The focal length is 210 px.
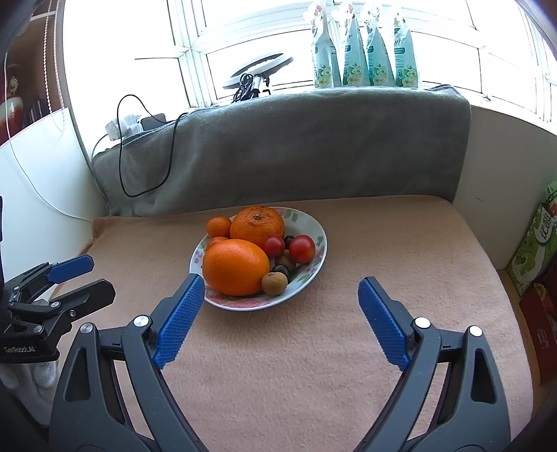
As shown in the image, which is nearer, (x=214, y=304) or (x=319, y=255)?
(x=214, y=304)

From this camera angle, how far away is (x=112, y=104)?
0.46 m

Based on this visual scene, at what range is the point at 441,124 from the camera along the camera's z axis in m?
0.23

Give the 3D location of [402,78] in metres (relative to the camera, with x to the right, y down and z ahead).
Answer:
(0.270, -0.313, 0.340)

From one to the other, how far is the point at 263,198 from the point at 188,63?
3.290 ft

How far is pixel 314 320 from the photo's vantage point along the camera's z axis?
0.663 feet

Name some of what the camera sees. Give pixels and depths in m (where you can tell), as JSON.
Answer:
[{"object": "flowered white plate", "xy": [319, 254], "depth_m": 0.241}, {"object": "brown longan", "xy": [274, 283], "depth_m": 0.205}, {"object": "green box", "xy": [536, 243]}]

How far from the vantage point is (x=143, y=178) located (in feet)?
1.23

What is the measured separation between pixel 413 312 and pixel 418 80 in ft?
1.47

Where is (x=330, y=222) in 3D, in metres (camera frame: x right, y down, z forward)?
(0.076, 0.003, 0.318)

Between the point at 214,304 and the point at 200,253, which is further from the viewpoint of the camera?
the point at 200,253

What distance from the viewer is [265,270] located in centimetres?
22.6

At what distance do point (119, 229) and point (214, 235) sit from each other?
36.1 centimetres

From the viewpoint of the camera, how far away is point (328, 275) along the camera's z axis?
24.7 centimetres

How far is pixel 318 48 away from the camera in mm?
339

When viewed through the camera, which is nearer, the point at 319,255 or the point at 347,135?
the point at 319,255

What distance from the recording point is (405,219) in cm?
28.5

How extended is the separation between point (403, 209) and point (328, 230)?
0.434 ft
